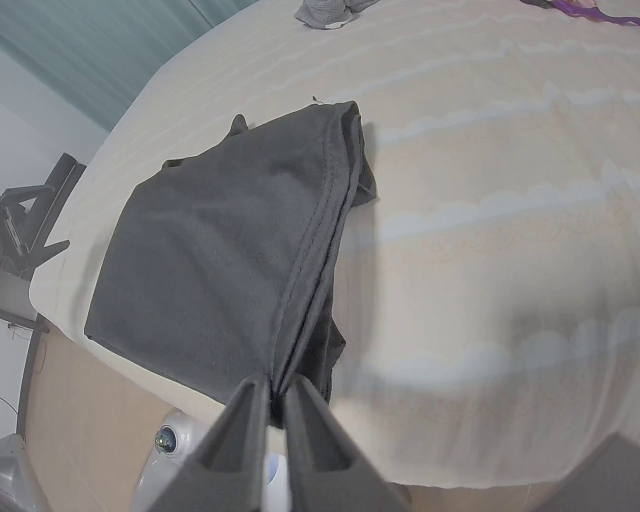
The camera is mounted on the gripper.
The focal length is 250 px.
Prompt: Which is farther out, point (71, 131) or point (213, 376)? Answer in JSON.
Response: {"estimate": "point (71, 131)"}

Prompt: how far between point (150, 305) and point (264, 116)
I need it in millimetres. Answer in JSON.
Response: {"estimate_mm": 227}

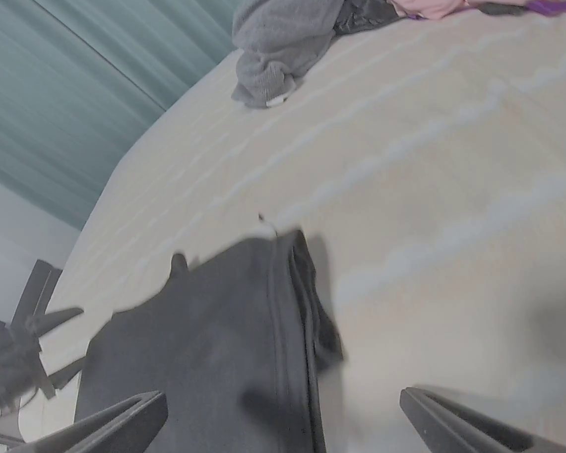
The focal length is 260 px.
Prompt: Which is farther out, point (312, 90) or point (155, 97)? Answer in JSON.
Response: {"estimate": "point (155, 97)"}

Prompt: how far between point (98, 114) and point (312, 90)
I need it in millimetres. Answer in JSON.
Response: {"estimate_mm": 1778}

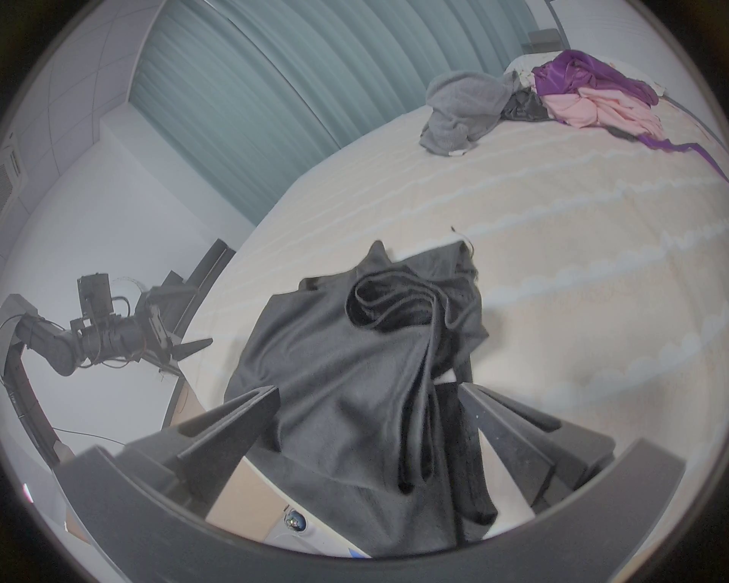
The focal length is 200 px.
Prompt: Which is farther out, point (270, 158) or point (474, 149)? Answer in JSON.
Response: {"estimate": "point (270, 158)"}

Prompt: how far between point (270, 158) and point (262, 202)
I need it in millimetres. Answer in JSON.
Response: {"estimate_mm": 609}

